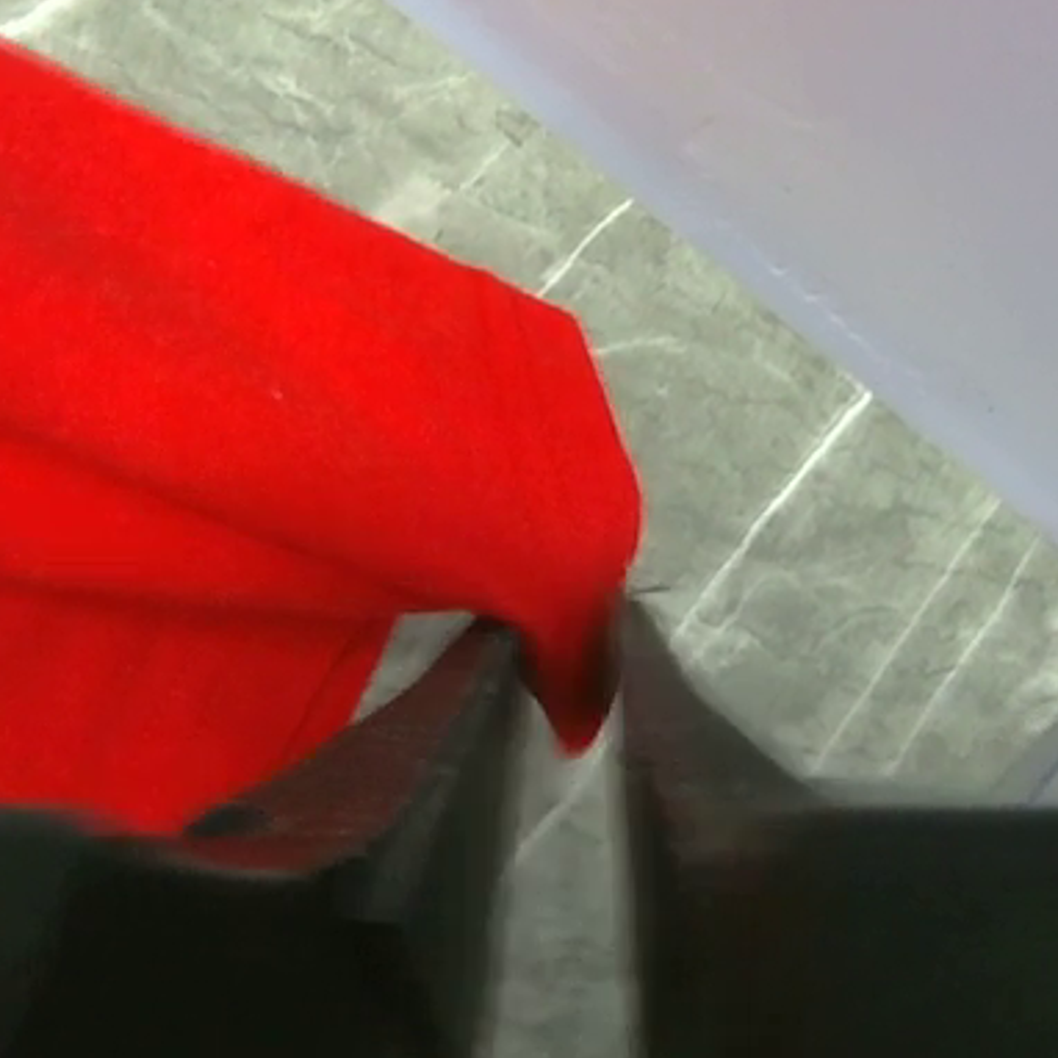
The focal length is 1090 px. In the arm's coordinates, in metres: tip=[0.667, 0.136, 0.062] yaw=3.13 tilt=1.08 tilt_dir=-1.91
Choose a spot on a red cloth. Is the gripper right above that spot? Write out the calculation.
Red cloth: pixel (98, 436)
Spot straight below the gripper: (458, 620)
Error right in the picture: about -0.057 m
Error up in the picture: about 0.023 m
Picture right, in the arm's axes = (cos(yaw), sin(yaw)) = (cos(3.13), sin(3.13)) = (-1.000, 0.012)
Picture up, in the arm's axes = (-sin(yaw), cos(yaw)) = (-0.012, -1.000)
Move = error right * picture right + error up * picture up = -0.057 * (-1.000, 0.012) + 0.023 * (-0.012, -1.000) = (0.057, -0.024) m
Target = tip + move = (0.667, 0.136) + (0.057, -0.024) = (0.724, 0.112) m
Distance to move = sqrt(0.057^2 + (-0.024)^2) = 0.062 m
Lined up (within 0.02 m)? 0.062 >= 0.02, so no
